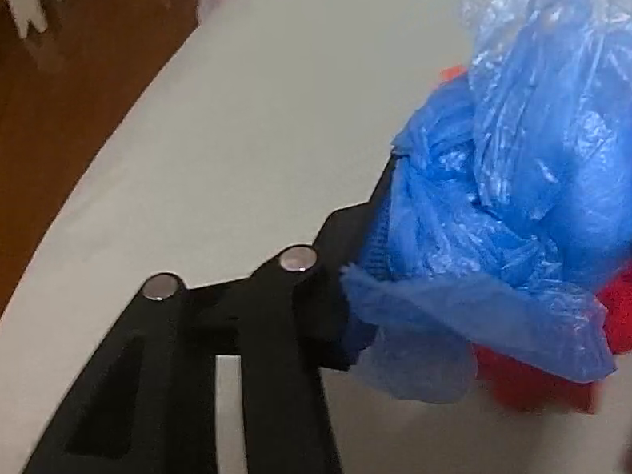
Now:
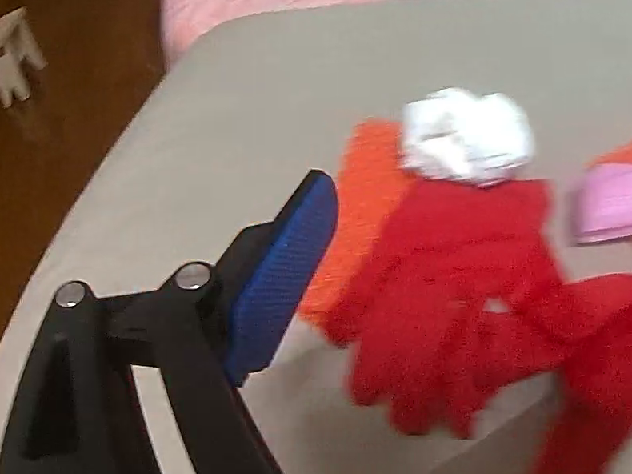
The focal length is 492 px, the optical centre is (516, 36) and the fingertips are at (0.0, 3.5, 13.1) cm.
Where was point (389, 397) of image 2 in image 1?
[492, 372]
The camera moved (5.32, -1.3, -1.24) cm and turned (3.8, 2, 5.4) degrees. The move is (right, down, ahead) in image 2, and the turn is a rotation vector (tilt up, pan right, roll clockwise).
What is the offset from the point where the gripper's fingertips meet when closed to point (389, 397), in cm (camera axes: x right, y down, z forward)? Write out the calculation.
In image 1: (492, 372)
Lens distortion: too large to triangulate
Estimated depth ≈ 16.6 cm
Right of the camera ≈ -5.6 cm
Down from the camera ≈ 15.7 cm
From the fingertips = (right, down, depth) - fingertips = (-5.6, 15.7, 16.6) - (0.0, 3.5, 13.1) = (-5.6, 12.2, 3.5) cm
Between the fingers? no
